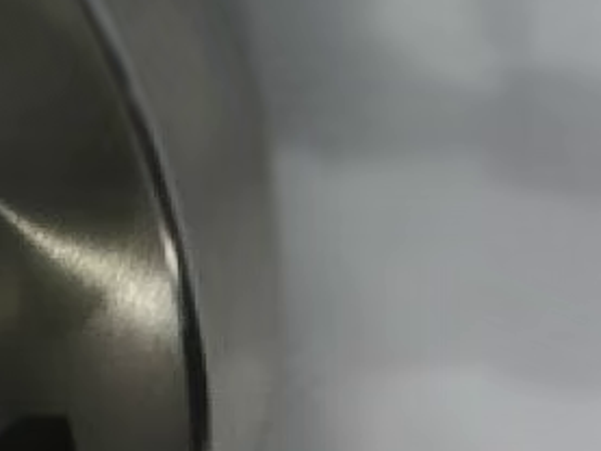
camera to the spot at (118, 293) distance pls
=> 0.217 metres.
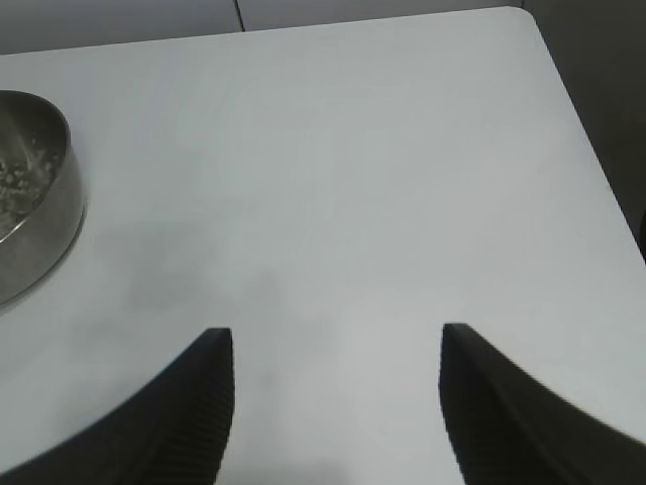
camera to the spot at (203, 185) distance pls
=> 0.461 metres.
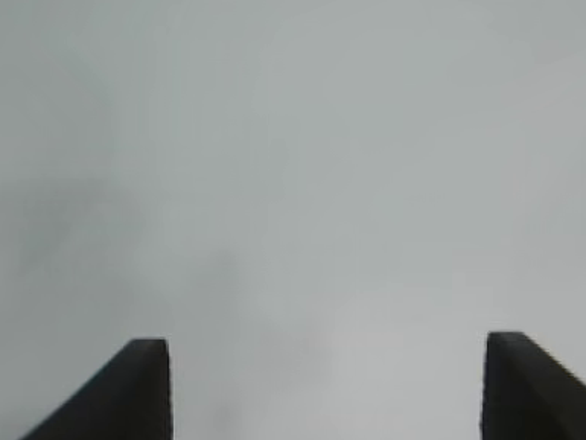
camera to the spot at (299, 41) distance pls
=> 0.498 metres.
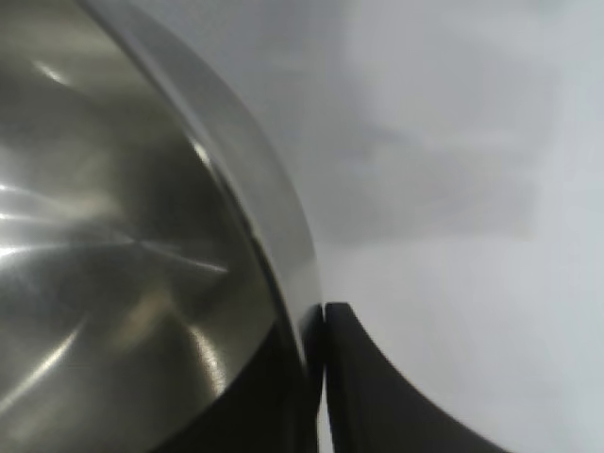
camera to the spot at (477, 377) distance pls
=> 0.195 metres.
